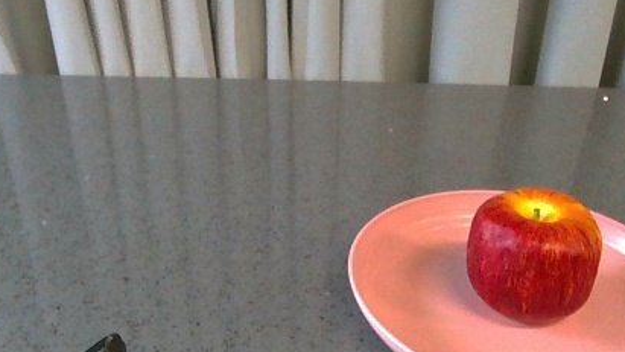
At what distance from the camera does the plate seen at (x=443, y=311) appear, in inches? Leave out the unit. 13.7
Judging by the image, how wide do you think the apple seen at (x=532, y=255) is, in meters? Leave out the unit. 0.067
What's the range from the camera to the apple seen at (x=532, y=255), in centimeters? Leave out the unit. 30.1
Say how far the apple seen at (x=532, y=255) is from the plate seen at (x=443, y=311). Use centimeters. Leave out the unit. 6.9
